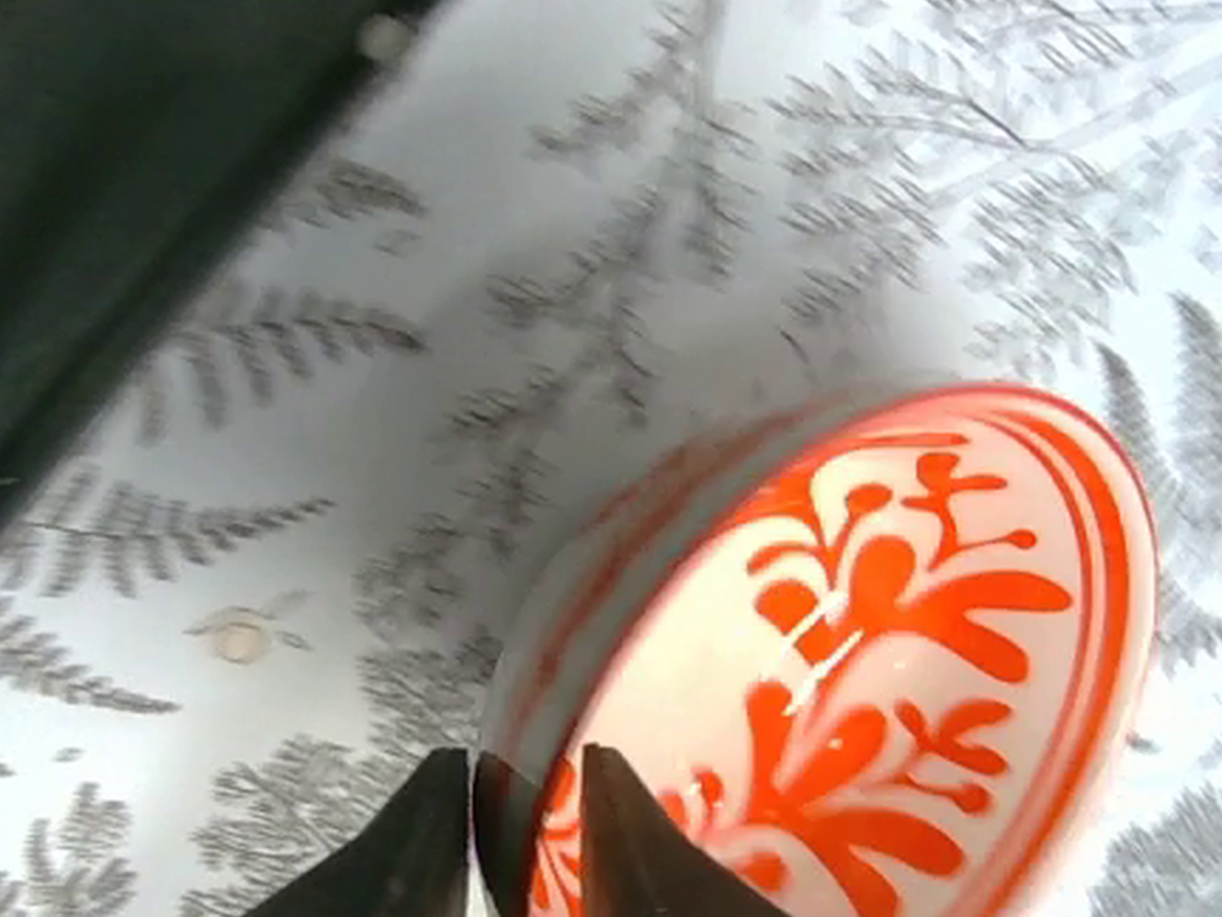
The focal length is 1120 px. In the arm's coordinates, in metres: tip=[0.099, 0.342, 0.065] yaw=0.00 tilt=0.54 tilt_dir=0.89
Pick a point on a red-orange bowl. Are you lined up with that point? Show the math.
Red-orange bowl: at (875, 703)
Going straight down, the gripper lands at: (424, 621)
Offset right in the image ≈ 0.079 m
Offset up in the image ≈ -0.020 m
Image right, in the arm's axes = (cos(yaw), sin(yaw)) = (cos(0.00), sin(0.00)) = (1.000, 0.000)
Image up, in the arm's axes = (-sin(yaw), cos(yaw)) = (0.000, 1.000)
Move = offset right × image right + offset up × image up = 0.079 × (1.000, 0.000) + (-0.020) × (0.000, 1.000) = (0.079, -0.020) m
Target = tip + move = (0.099, 0.342) + (0.079, -0.020) = (0.178, 0.322) m
Length of the move = √(0.079² + (-0.020)²) = 0.081 m
Lined up (within 0.02 m)? 0.081 ≥ 0.02, so no
